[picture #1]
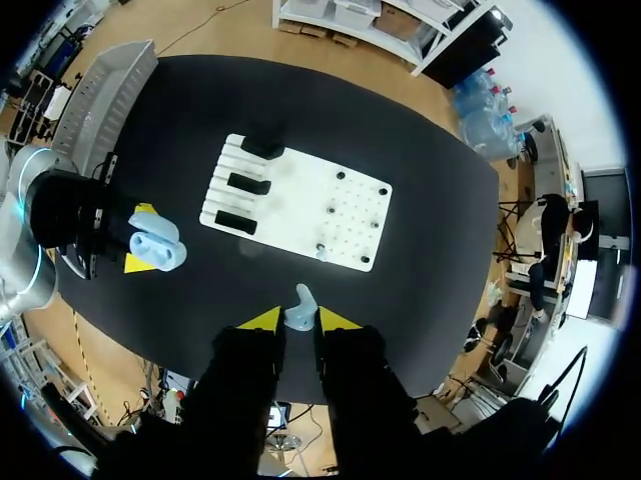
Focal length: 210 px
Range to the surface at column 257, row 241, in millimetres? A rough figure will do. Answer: 328mm
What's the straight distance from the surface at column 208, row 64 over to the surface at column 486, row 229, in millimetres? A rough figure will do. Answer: 751mm
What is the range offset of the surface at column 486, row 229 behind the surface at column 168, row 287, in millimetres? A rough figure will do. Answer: 93mm
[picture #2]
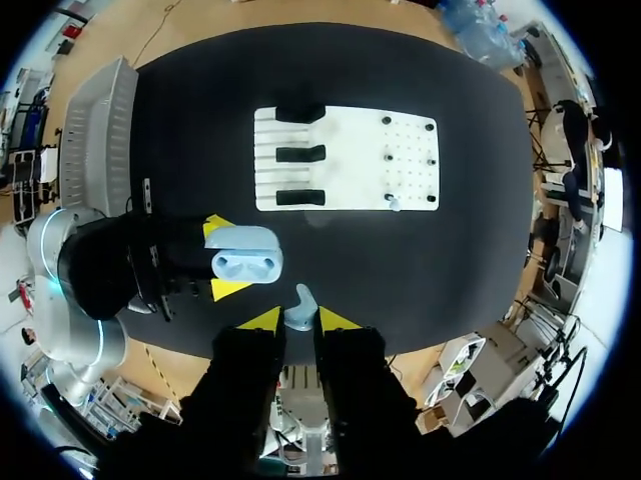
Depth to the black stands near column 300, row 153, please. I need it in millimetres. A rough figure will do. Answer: 271mm
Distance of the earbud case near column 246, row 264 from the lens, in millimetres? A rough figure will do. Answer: 139mm
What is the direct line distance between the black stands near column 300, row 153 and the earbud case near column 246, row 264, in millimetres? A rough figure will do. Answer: 187mm
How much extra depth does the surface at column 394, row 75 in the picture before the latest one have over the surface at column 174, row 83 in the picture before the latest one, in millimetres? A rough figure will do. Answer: 847mm
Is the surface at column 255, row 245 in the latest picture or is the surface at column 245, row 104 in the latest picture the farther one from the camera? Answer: the surface at column 245, row 104 in the latest picture
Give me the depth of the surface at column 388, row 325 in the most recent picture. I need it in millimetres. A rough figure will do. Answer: 369mm
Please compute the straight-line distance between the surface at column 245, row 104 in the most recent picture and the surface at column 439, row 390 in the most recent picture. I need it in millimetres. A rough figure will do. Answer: 1983mm
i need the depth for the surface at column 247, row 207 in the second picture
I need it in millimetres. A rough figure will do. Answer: 312mm
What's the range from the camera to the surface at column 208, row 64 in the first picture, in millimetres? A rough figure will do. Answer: 296mm
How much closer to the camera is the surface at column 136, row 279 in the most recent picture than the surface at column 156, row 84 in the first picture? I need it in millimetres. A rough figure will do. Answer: 144mm
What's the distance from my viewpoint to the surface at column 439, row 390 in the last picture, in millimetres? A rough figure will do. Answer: 1063mm
